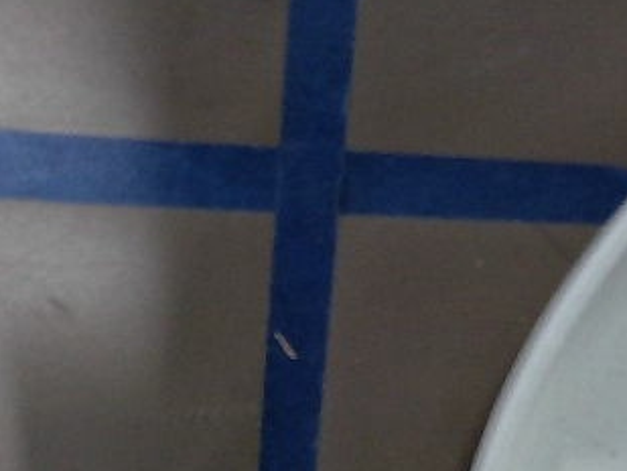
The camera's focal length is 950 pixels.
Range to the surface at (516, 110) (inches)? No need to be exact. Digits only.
6
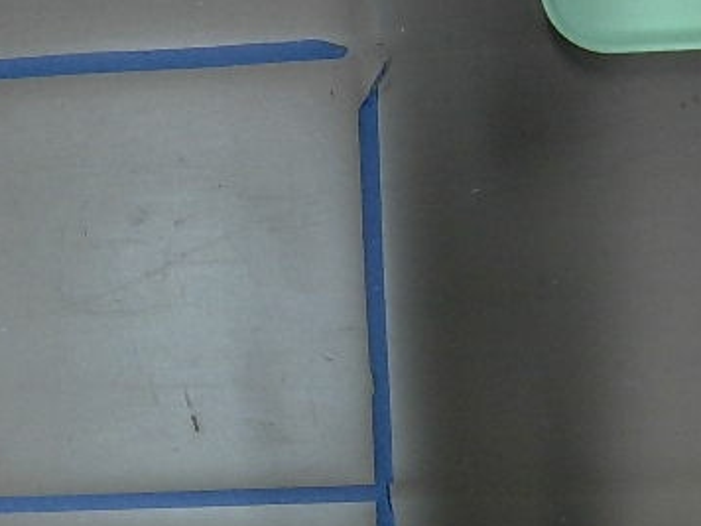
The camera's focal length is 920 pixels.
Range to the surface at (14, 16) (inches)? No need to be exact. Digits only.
18
